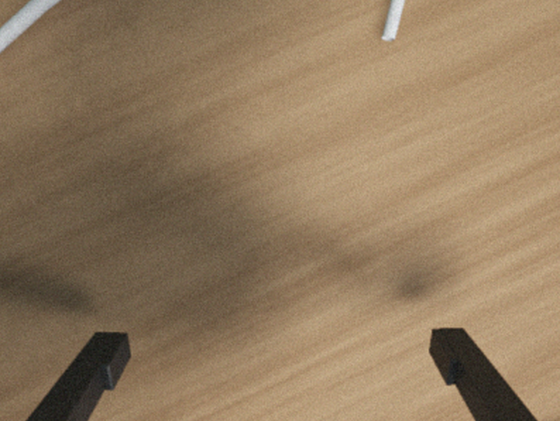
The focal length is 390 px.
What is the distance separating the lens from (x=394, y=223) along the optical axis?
14.2 cm

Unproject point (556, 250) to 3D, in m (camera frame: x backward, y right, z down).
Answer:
(-0.152, 0.110, 0.016)

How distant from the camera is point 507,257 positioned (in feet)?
0.493

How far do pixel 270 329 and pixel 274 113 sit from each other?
0.078m

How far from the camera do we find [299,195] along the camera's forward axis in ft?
0.447

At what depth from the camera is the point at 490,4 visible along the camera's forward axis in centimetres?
13.0

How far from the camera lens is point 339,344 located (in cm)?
15.0

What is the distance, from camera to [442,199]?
142mm

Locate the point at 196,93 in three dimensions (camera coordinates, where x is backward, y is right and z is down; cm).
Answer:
(-12.6, -2.7, -3.7)

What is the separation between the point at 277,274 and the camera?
14.1 cm

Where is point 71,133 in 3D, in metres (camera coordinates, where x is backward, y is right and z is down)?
(-0.124, -0.066, -0.024)

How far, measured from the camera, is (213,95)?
0.414ft

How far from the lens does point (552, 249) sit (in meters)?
0.152
